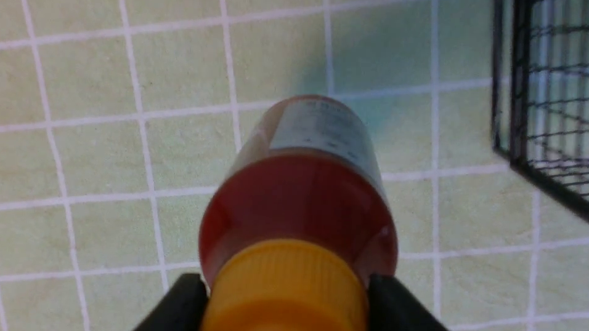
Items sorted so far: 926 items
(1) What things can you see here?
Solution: a dark red bottle, a black wire rack, a tiled surface, gripper fingers
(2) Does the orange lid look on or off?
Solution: on
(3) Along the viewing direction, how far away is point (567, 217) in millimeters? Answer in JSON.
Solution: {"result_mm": 276}
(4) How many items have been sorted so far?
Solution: 926 items
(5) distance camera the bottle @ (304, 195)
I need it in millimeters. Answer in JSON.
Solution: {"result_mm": 129}
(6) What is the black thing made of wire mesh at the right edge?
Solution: a wire rack or basket
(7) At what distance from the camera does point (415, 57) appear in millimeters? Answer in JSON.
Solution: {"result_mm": 262}
